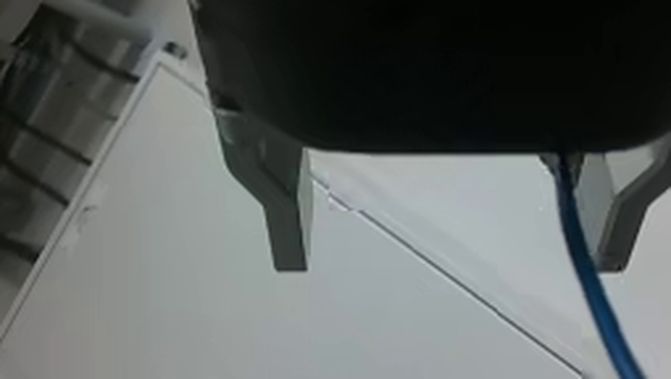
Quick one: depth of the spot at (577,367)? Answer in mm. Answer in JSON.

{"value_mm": 1051}

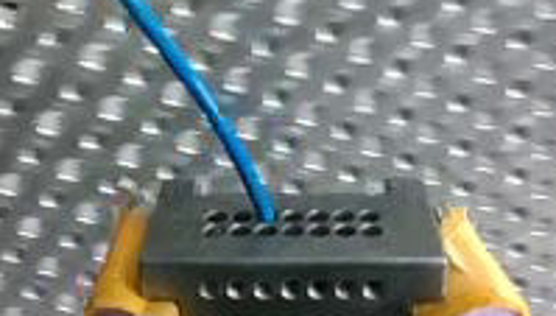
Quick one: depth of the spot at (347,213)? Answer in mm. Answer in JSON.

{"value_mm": 132}

